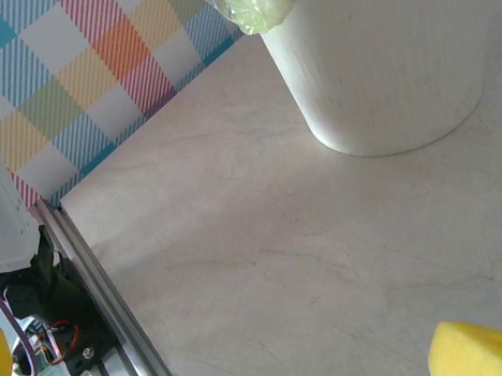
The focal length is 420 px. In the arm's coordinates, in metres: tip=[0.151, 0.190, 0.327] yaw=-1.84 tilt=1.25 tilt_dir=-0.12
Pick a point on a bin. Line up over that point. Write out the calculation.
Bin: at (388, 58)
Going straight down, the gripper lands: below the picture
Gap right in the picture ≈ 0.104 m
Gap up in the picture ≈ 0.323 m
Picture right, in the arm's axes = (cos(yaw), sin(yaw)) = (cos(-1.84), sin(-1.84)) = (-0.266, -0.964)
Picture up, in the arm's axes = (-sin(yaw), cos(yaw)) = (0.964, -0.266)
Move = gap right · picture right + gap up · picture up = 0.104 · (-0.266, -0.964) + 0.323 · (0.964, -0.266) = (0.284, -0.186) m
New position = tip + move = (0.151, 0.190) + (0.284, -0.186) = (0.435, 0.004) m
Length of the move = √(0.284² + (-0.186)²) = 0.339 m
Already lined up (within 0.02 m)? 0.339 ≥ 0.02, so no
